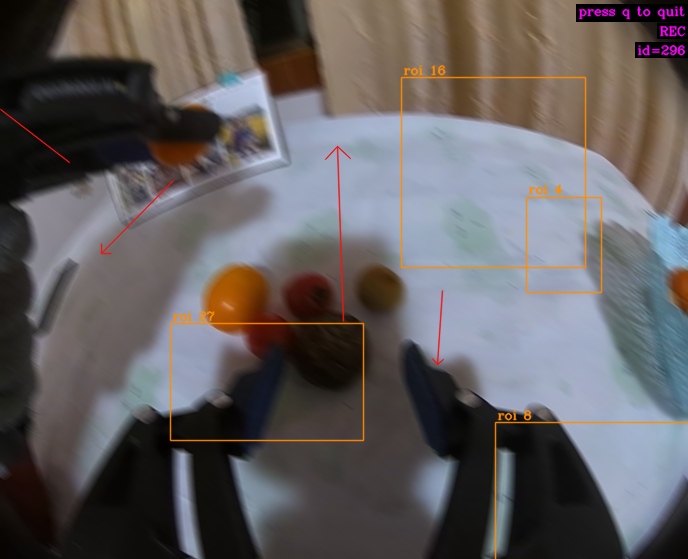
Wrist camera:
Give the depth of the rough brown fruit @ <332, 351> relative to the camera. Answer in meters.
0.120 meters.
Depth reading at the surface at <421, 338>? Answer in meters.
0.138 meters.
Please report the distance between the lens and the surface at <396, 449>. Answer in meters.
0.102 meters.
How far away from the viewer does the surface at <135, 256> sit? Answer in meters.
0.256 meters.
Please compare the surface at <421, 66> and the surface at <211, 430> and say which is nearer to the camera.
The surface at <211, 430>.
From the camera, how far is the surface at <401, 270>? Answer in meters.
0.173 meters.
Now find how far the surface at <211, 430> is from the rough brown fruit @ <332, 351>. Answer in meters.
0.069 meters.
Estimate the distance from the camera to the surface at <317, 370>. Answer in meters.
0.119 meters.
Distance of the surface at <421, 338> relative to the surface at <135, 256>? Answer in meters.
0.329 meters.
